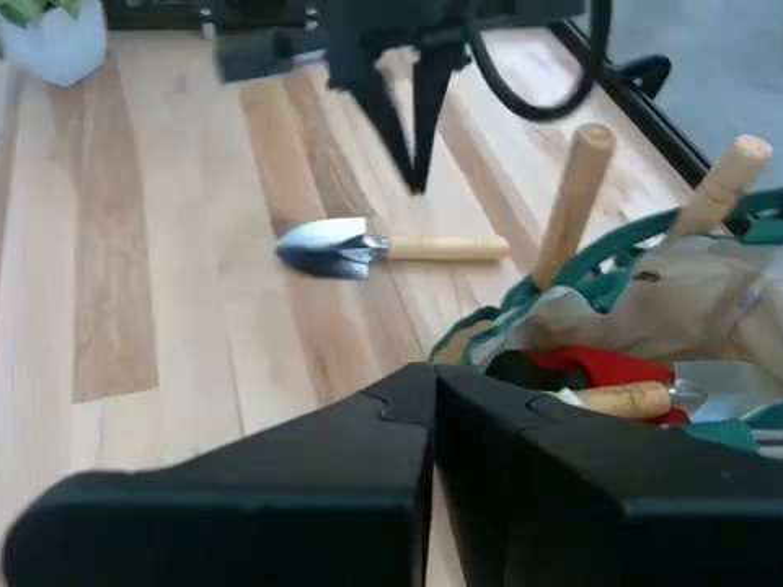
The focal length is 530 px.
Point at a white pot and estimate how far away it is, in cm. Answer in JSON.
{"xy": [57, 48], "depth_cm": 43.2}
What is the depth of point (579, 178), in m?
0.221
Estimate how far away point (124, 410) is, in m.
0.301
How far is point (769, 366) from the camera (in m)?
0.290
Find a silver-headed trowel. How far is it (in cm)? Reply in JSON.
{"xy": [328, 247], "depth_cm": 39.6}
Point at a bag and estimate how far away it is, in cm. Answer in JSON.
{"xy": [764, 299], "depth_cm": 27.9}
